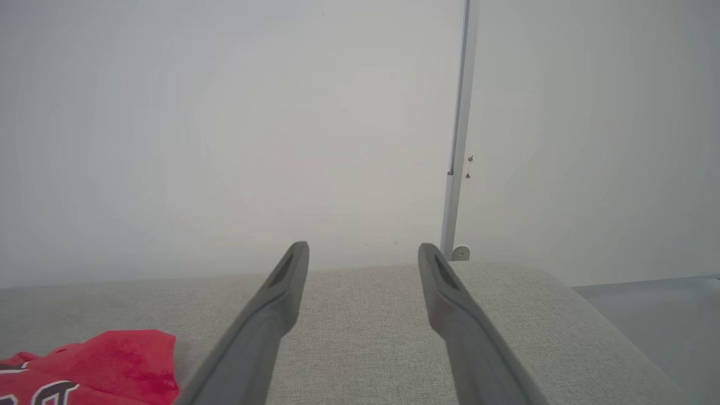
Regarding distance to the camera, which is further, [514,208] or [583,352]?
[514,208]

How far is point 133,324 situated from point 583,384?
0.49 metres

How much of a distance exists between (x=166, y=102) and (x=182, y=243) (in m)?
0.27

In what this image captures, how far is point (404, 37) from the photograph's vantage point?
0.47 meters

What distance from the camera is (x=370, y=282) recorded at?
1.330ft

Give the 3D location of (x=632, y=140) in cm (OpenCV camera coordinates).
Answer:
(62.4, -14.0, 61.8)

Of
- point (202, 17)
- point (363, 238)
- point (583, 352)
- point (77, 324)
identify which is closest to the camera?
point (583, 352)

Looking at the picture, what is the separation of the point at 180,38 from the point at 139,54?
2.83 inches

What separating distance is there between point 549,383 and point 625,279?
0.79 meters

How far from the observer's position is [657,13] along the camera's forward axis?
0.52 metres

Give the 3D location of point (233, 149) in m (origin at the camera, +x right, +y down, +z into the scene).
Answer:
(-0.229, -0.093, 0.504)

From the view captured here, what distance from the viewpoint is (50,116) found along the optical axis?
1.477 feet

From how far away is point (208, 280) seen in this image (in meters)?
0.44

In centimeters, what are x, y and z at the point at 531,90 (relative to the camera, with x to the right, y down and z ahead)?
(34.3, -22.2, 55.1)

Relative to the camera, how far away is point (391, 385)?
0.842 feet

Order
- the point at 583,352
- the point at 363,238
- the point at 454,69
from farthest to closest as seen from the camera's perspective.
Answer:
the point at 363,238, the point at 454,69, the point at 583,352

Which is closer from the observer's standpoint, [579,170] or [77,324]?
[77,324]

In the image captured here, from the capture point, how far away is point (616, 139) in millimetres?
613

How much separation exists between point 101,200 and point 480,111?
74.6 centimetres

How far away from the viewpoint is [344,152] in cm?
53.1

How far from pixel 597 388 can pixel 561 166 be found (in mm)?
507

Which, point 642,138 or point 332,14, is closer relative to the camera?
point 332,14

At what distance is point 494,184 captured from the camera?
61.8cm
